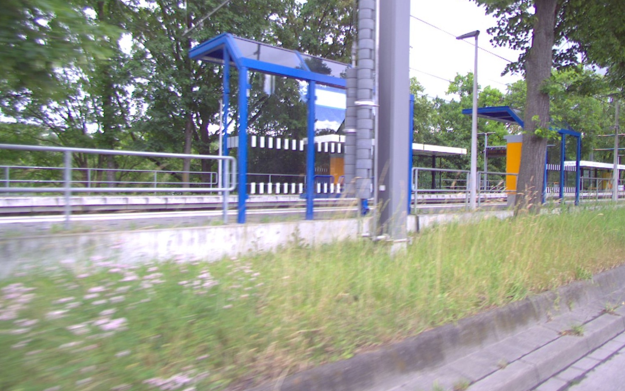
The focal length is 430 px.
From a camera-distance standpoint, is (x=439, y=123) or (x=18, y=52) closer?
(x=18, y=52)

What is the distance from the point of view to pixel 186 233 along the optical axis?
5466 mm

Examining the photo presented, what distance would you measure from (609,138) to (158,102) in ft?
174

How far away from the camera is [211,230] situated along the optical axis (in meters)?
5.68

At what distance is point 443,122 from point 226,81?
41.8 m

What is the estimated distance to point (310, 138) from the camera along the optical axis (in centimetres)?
680

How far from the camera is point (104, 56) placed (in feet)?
10.6

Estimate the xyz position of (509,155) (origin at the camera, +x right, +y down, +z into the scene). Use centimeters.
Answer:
(544, -106, 1146)

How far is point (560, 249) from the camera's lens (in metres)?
5.38

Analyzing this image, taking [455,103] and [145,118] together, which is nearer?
[145,118]

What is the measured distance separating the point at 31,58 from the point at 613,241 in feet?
25.5

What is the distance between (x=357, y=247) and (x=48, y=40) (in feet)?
14.5

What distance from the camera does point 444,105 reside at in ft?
141

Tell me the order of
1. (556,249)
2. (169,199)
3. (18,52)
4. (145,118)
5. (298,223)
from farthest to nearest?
1. (145,118)
2. (169,199)
3. (298,223)
4. (556,249)
5. (18,52)

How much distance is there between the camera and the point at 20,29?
10.3 feet

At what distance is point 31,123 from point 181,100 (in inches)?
815

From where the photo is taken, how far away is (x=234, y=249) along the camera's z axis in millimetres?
5844

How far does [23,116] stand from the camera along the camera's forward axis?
26.5 m

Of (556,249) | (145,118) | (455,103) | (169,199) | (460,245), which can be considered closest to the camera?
(556,249)

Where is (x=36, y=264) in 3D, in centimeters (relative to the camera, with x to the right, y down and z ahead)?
(-279, 67, 455)

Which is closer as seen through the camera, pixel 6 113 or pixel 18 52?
pixel 18 52

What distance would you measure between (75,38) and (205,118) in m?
17.7

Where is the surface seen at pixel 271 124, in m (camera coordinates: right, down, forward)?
(-2.72, -4.53, 28.53)
